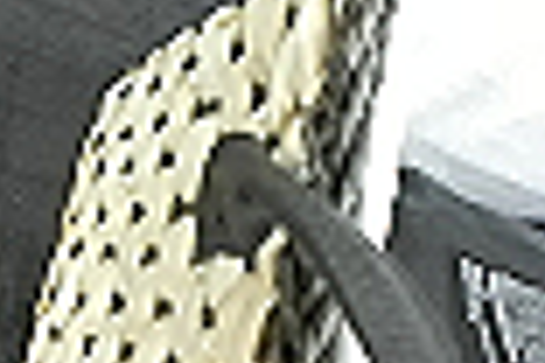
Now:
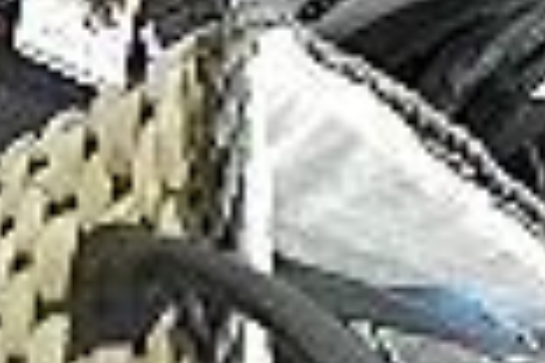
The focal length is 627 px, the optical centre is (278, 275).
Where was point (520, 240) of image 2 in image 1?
out of view
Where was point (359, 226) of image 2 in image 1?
[521, 154]
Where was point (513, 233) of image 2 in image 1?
out of view
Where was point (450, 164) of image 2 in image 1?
out of view
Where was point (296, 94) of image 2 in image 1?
out of view
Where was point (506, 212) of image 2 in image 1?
out of view
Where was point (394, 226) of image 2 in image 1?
out of view
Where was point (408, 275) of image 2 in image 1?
out of view
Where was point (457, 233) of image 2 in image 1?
out of view
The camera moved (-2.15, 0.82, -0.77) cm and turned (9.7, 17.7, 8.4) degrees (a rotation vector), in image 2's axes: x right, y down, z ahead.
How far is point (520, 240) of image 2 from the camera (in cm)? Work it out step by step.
In image 1: out of view, so can't triangulate
Estimated depth ≈ 29.2 cm
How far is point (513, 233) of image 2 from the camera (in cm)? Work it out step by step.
In image 1: out of view, so can't triangulate
Estimated depth ≈ 28.6 cm
